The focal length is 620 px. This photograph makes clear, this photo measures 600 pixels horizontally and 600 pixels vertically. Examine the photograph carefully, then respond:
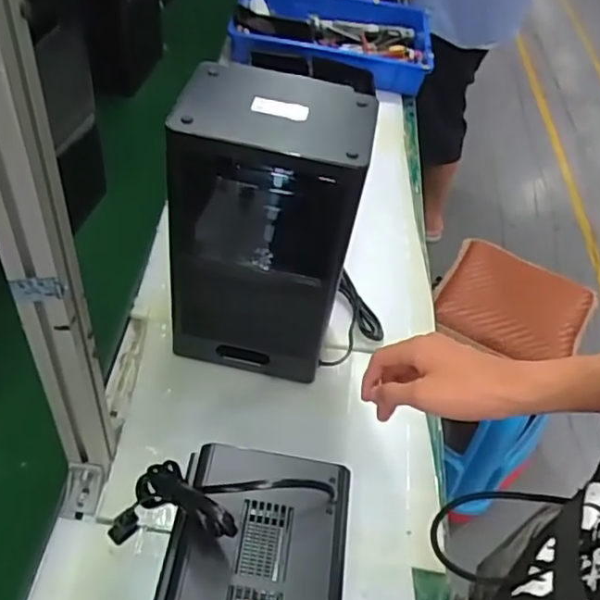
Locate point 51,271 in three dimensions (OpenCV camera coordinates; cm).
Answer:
(-18.7, -2.1, 46.9)

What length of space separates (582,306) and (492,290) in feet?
0.59

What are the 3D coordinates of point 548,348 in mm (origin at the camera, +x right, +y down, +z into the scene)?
(473, 92, 1188)

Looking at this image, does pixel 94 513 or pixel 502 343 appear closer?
pixel 94 513

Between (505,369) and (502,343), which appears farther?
(502,343)

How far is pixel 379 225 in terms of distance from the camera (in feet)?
3.42

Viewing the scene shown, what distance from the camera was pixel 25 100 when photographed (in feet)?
1.24

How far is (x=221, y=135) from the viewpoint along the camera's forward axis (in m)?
0.57

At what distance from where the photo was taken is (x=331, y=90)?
64.6cm

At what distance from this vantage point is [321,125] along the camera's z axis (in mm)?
602

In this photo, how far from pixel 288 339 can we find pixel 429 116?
4.141ft

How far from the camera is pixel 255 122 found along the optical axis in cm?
59.9

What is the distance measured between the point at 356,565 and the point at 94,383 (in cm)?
34.1

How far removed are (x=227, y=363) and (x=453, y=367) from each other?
0.39m

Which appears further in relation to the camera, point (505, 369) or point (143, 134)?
point (143, 134)

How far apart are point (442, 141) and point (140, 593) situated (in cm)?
163.7

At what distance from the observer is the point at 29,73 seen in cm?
38.0

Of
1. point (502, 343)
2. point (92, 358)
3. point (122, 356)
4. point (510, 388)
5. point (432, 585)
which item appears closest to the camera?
point (510, 388)

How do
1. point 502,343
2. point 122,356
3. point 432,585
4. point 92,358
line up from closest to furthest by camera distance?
point 92,358, point 432,585, point 122,356, point 502,343

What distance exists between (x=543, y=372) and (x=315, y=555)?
22.7 centimetres

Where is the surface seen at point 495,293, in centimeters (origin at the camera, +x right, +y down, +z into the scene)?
(40.0, -1.4, 127.3)

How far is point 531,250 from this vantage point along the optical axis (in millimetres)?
2397

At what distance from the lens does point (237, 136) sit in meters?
0.57
